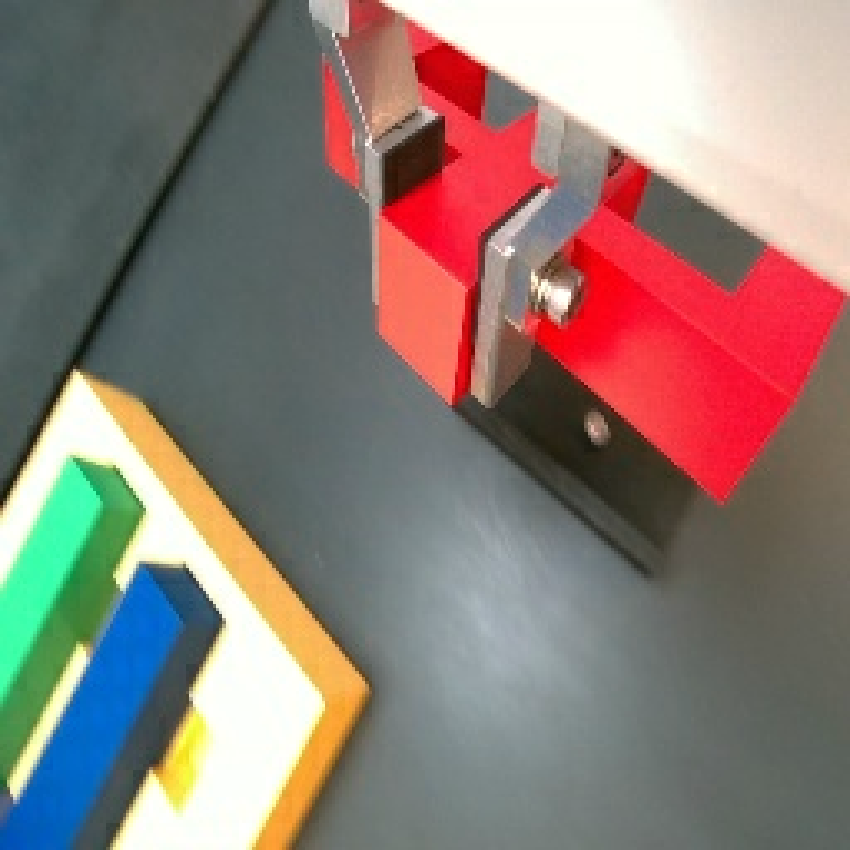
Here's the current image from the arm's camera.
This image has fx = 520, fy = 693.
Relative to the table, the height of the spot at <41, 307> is 3.2 centimetres.
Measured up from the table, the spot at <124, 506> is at 6.7 centimetres.
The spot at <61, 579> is 8.1 centimetres above the table.
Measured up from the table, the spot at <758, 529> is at 0.0 centimetres.
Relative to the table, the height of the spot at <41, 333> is 2.6 centimetres.
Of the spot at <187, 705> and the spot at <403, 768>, the spot at <187, 705> is higher.
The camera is 27.2 centimetres above the table.
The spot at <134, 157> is 2.7 centimetres above the table.
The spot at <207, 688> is 5.4 centimetres above the table.
